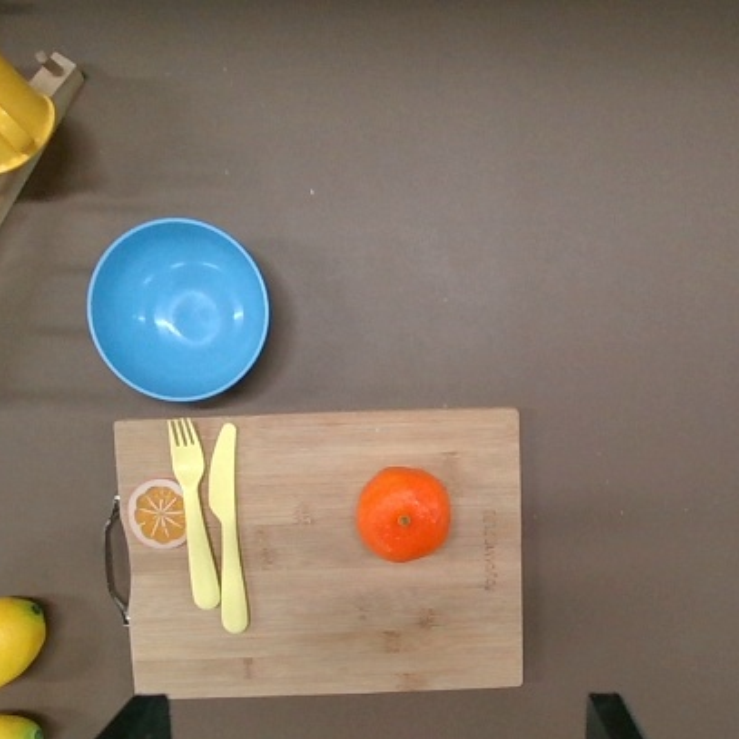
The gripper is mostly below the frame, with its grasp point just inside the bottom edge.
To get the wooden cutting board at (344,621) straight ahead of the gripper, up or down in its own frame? It's down.
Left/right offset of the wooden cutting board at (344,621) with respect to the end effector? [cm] 5.8 centimeters left, roughly.
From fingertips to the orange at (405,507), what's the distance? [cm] 35.7 centimeters, roughly.
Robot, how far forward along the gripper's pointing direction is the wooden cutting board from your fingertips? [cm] That'd be 41.4 centimeters.
